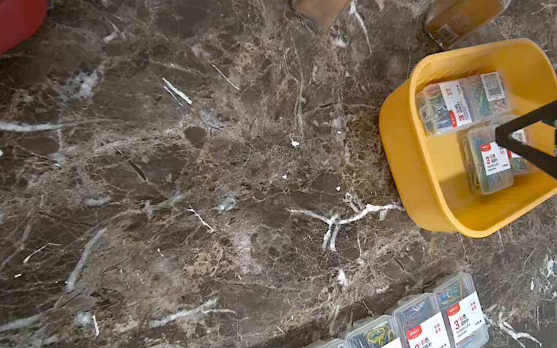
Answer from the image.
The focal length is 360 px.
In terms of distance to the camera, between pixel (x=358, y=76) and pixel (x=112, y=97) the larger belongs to pixel (x=358, y=76).
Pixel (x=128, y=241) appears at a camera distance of 26.4 cm.
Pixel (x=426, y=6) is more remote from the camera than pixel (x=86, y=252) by 17.9 cm.
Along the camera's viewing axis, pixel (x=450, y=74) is 39.0 cm out.
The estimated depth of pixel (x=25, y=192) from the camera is 24.9 cm.
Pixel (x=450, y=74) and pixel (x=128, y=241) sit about 35.3 cm from each other.
